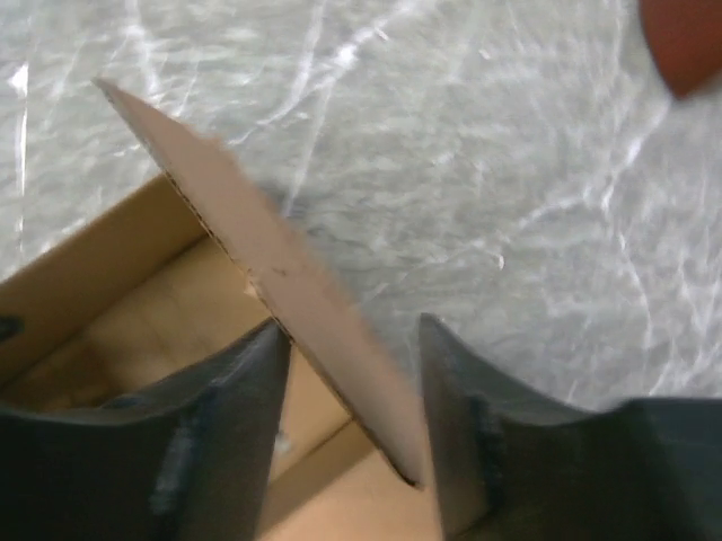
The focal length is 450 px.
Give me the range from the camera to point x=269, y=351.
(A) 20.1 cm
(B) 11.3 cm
B
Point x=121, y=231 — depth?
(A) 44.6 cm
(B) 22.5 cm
B
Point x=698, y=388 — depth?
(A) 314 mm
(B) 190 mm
A
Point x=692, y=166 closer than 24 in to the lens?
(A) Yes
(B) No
A
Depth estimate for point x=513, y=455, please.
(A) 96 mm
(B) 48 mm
B
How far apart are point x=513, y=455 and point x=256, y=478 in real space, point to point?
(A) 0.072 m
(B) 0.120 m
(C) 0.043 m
A
